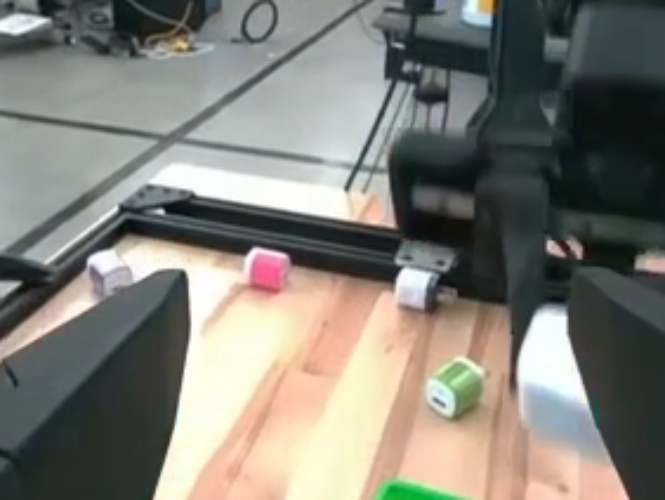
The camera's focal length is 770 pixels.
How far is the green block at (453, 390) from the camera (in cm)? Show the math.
Real span ≈ 4.4 cm
Opposite edges: (433, 410), (477, 367)
Apparent span = √((477 − 433)² + (410 − 367)²) = 62 px
Depth = focal length × real span ÷ apparent span = 770 × 4.4 ÷ 62 = 54.6 cm
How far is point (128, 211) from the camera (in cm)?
80.3
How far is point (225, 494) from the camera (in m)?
0.479
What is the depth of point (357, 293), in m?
0.699
